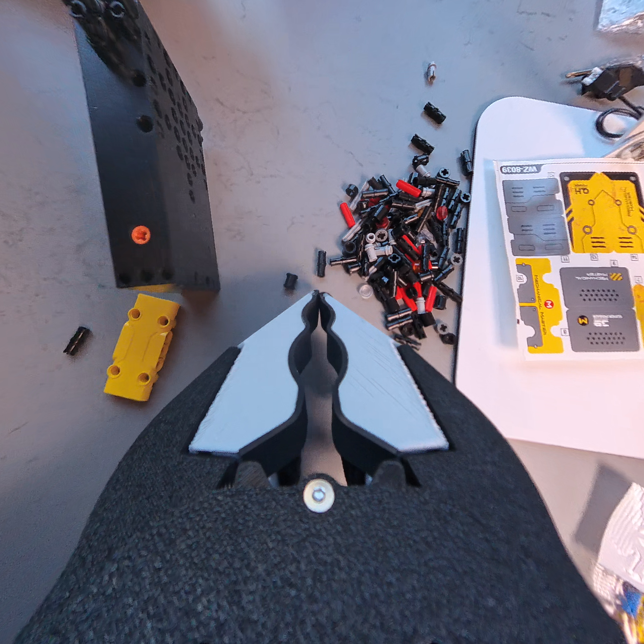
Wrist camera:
distance from camera to the point at column 203, row 363 ... 15.7 cm
farther of the point at column 106, row 294 and the point at column 136, row 264 ... the point at column 106, row 294
the point at column 4, row 351 observed depth ... 15.1 cm
direct distance the point at column 106, row 294–the point at column 203, row 363 ... 7.0 cm
the point at column 4, row 351 / the point at column 136, row 264 distance ... 12.1 cm
the point at column 459, row 427 depth estimate ... 6.9 cm
